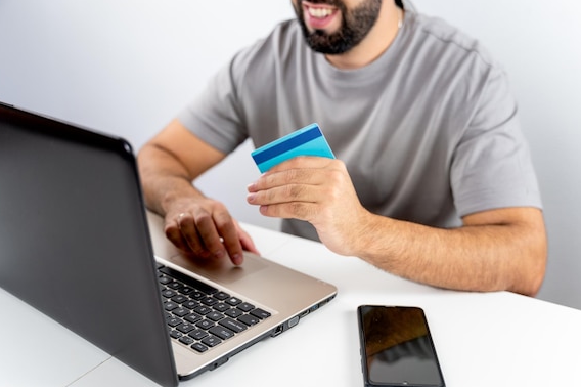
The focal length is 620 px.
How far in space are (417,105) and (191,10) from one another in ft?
3.15

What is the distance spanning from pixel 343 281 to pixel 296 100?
57 cm

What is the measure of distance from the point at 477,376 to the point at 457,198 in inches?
20.0

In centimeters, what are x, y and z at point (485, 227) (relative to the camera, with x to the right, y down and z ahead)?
(34, 6, 106)

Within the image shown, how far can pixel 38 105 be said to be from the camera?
2.19 m

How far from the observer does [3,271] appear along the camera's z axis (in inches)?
33.9

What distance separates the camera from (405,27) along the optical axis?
4.24ft

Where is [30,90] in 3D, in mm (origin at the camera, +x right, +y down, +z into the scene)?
(-910, -359, 2161)

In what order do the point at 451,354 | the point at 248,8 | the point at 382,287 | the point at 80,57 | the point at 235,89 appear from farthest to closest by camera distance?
the point at 80,57
the point at 248,8
the point at 235,89
the point at 382,287
the point at 451,354

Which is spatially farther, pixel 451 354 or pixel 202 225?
pixel 202 225

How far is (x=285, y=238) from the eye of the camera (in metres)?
1.11

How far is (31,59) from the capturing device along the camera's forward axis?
2147mm

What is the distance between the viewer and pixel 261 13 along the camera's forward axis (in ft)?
5.82

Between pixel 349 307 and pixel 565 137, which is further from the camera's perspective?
pixel 565 137

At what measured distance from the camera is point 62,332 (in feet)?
2.63

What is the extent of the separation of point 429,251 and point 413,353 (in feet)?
0.79

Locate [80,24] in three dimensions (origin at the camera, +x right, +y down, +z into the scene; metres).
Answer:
(-0.72, -0.58, 2.12)

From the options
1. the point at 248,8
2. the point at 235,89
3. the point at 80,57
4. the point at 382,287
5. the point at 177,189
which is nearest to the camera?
the point at 382,287

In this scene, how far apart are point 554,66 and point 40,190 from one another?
3.58 ft

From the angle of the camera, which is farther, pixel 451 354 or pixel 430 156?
pixel 430 156

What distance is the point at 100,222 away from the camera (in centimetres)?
59

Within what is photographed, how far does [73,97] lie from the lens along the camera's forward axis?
220 centimetres

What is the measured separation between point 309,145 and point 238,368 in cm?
29
